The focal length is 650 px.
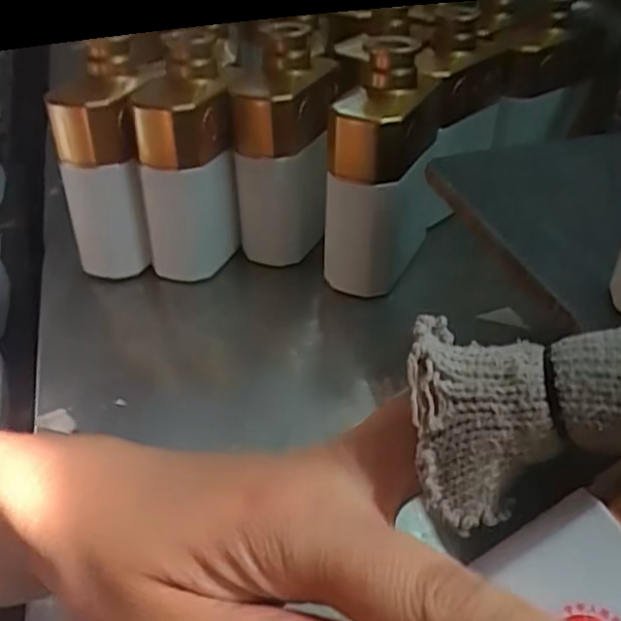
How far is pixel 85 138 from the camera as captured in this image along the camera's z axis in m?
0.426

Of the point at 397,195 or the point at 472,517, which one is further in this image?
the point at 397,195

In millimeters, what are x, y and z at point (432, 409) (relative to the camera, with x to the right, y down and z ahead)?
(26, 21, 137)

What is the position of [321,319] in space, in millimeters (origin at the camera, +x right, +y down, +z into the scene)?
(8, 6, 449)

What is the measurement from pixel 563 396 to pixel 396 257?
1.300 ft

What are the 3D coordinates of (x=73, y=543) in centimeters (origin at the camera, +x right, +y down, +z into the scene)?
(-6.0, 5.9, 16.4)

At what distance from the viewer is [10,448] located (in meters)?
0.211

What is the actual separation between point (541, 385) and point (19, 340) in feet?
2.544

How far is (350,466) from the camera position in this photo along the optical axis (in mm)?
150

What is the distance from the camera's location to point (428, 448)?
0.138 m

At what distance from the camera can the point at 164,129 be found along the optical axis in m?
0.410

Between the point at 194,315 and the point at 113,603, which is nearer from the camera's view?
the point at 113,603

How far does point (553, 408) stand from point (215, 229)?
1.135 ft

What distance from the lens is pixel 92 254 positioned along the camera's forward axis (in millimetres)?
477

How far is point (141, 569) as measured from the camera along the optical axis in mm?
144

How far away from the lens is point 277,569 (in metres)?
0.134

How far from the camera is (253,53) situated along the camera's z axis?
0.498 m

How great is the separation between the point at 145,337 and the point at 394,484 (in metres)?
0.379

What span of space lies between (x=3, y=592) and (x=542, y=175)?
0.363 metres

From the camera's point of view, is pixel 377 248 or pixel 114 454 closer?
pixel 114 454

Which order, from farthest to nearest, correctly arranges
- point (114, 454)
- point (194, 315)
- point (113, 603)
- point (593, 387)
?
point (194, 315)
point (114, 454)
point (113, 603)
point (593, 387)

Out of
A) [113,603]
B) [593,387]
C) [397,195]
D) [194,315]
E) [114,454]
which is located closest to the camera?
[593,387]

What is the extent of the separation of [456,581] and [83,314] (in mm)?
446
